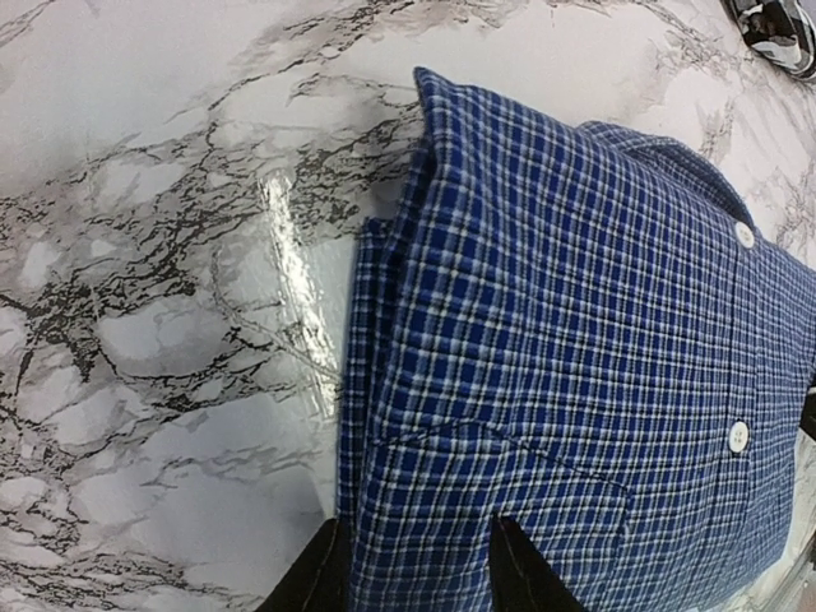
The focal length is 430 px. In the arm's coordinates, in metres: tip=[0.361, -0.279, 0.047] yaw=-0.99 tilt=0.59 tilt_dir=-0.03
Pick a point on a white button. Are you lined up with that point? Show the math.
White button: at (737, 439)
Going straight down, the gripper lands at: (399, 514)
Error right in the image: about 0.144 m
Error up in the image: about 0.000 m
Image right, in the arm's axes = (cos(yaw), sin(yaw)) = (cos(-0.99), sin(-0.99)) = (0.549, -0.836)
Image up, in the arm's axes = (-sin(yaw), cos(yaw)) = (0.836, 0.549)
Move = error right * image right + error up * image up = 0.144 * (0.549, -0.836) + 0.000 * (0.836, 0.549) = (0.079, -0.120) m
New position = tip + move = (0.361, -0.279) + (0.079, -0.120) = (0.440, -0.399) m
Distance to move = sqrt(0.079^2 + (-0.120)^2) = 0.144 m
Lined up (within 0.02 m)? 0.144 >= 0.02, so no
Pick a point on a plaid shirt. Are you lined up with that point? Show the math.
Plaid shirt: at (576, 306)
Going straight down, the gripper lands at: (399, 514)
Error right in the image: about 0.058 m
Error up in the image: about 0.056 m
Image right, in the arm's axes = (cos(yaw), sin(yaw)) = (cos(-0.99), sin(-0.99)) = (0.549, -0.836)
Image up, in the arm's axes = (-sin(yaw), cos(yaw)) = (0.836, 0.549)
Move = error right * image right + error up * image up = 0.058 * (0.549, -0.836) + 0.056 * (0.836, 0.549) = (0.079, -0.018) m
New position = tip + move = (0.361, -0.279) + (0.079, -0.018) = (0.440, -0.297) m
Distance to move = sqrt(0.079^2 + (-0.018)^2) = 0.081 m
Lined up (within 0.02 m)? 0.081 >= 0.02, so no
